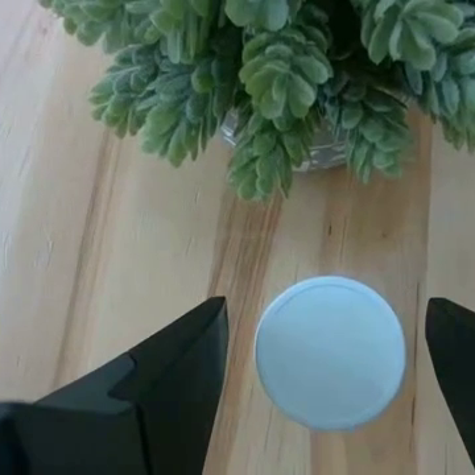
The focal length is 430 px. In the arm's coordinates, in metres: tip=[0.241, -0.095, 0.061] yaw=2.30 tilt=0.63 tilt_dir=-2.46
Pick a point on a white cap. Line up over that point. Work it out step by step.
White cap: pixel (329, 345)
Spot straight below the gripper: (329, 316)
Gap right in the image ~ -0.001 m
Gap up in the image ~ -0.007 m
Image right, in the arm's axes = (cos(yaw), sin(yaw)) = (cos(2.30), sin(2.30)) = (-0.666, 0.746)
Image up, in the arm's axes = (-sin(yaw), cos(yaw)) = (-0.746, -0.666)
Move = gap right * image right + gap up * image up = -0.001 * (-0.666, 0.746) + (-0.007) * (-0.746, -0.666) = (0.006, 0.004) m
Target = tip + move = (0.241, -0.095) + (0.006, 0.004) = (0.247, -0.091) m
Length of the move = sqrt(0.006**2 + 0.004**2) = 0.007 m
Lined up before moving (within 0.02 m)? 0.007 < 0.02, so yes
